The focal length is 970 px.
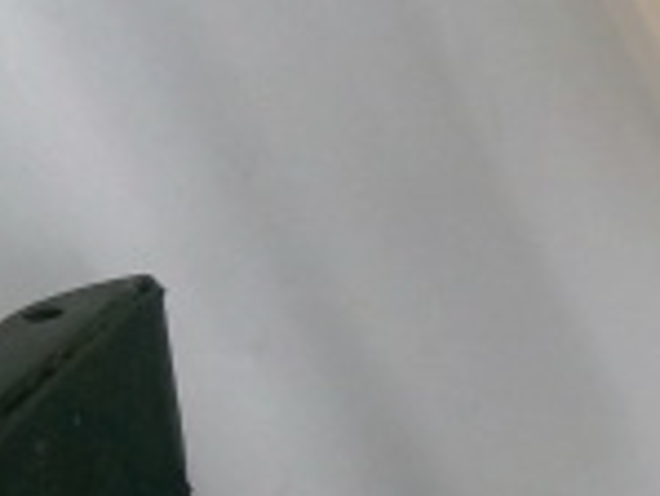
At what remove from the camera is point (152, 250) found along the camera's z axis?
4.84 inches

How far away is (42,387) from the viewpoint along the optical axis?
0.242ft

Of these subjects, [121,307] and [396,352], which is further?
[396,352]

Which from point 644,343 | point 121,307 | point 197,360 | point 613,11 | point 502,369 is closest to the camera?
point 121,307

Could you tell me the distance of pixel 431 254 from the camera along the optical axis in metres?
0.15

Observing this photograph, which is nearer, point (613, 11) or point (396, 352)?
point (396, 352)

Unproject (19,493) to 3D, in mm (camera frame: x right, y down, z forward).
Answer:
(-20, 17, 72)

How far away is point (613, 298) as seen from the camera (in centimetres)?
17.2

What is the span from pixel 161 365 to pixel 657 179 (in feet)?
0.43

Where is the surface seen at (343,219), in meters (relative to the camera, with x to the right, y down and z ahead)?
(0.002, -0.004, 0.141)

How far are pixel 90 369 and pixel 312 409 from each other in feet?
0.17

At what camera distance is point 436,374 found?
0.14 m

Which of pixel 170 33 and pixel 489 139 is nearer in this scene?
pixel 170 33

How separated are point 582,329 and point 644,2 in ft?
0.29

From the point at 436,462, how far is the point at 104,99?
64mm

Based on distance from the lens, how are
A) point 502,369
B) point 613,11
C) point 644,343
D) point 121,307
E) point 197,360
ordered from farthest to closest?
point 613,11 > point 644,343 > point 502,369 > point 197,360 > point 121,307

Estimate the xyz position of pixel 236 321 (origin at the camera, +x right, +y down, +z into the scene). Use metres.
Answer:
(-0.011, 0.009, 0.126)

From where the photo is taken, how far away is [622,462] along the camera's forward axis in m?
0.16

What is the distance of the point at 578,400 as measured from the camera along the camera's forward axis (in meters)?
0.16

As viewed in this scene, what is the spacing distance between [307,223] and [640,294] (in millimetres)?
73

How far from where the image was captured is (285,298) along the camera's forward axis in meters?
0.13

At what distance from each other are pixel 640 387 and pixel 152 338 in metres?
0.11

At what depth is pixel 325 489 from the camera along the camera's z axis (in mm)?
126
